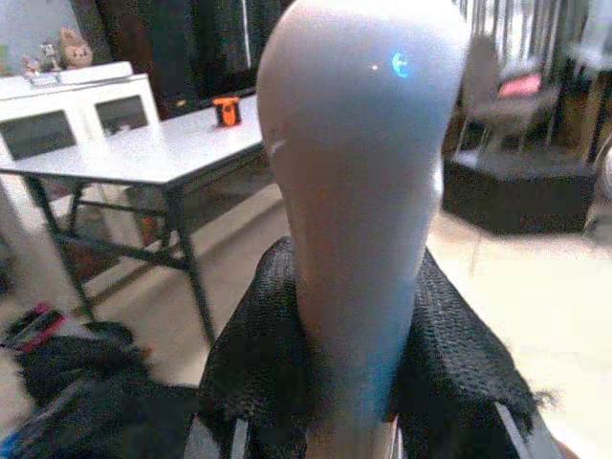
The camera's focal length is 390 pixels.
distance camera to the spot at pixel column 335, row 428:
0.070m
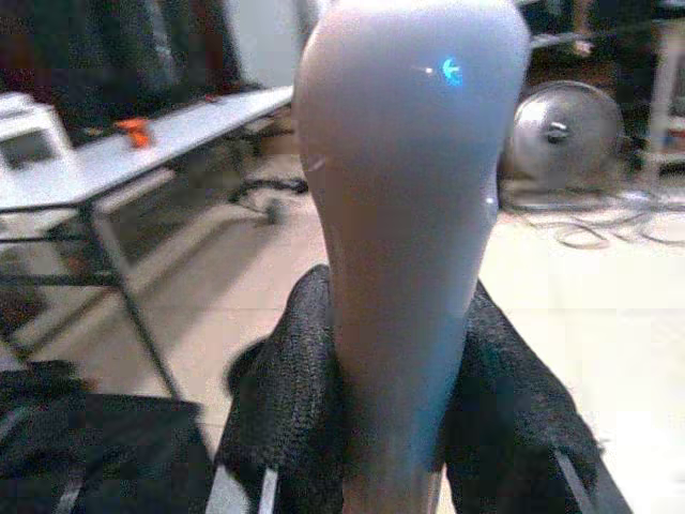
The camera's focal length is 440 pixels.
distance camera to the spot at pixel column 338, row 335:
0.065m
